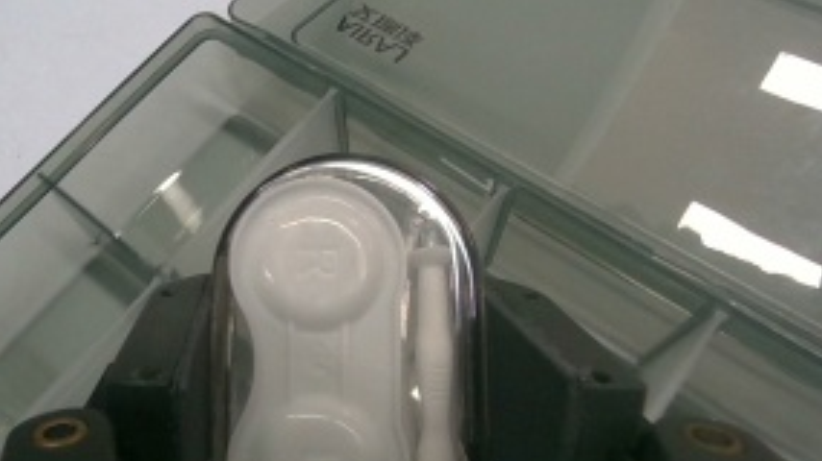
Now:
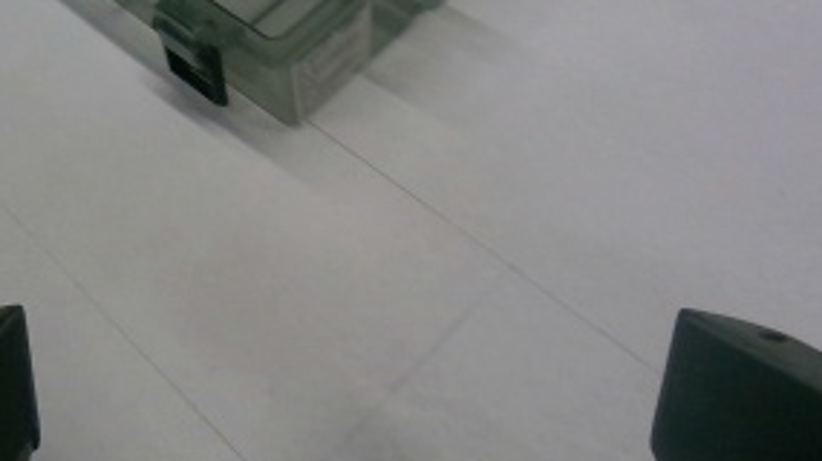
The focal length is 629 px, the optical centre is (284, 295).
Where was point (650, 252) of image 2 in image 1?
out of view
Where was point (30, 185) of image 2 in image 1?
out of view
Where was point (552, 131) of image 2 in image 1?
out of view
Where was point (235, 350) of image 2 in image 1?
out of view
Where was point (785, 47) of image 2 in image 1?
out of view
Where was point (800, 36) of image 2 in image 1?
out of view
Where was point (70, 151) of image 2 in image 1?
out of view
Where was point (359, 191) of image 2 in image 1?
out of view
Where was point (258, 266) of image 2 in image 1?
out of view
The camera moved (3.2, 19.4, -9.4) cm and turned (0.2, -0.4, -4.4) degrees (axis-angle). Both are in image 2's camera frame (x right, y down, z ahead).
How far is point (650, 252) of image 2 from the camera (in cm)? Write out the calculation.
Same point in image 1: out of view, so can't triangulate
Depth: about 17.9 cm
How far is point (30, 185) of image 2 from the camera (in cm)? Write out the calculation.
Same point in image 1: out of view, so can't triangulate
Depth: about 21.7 cm
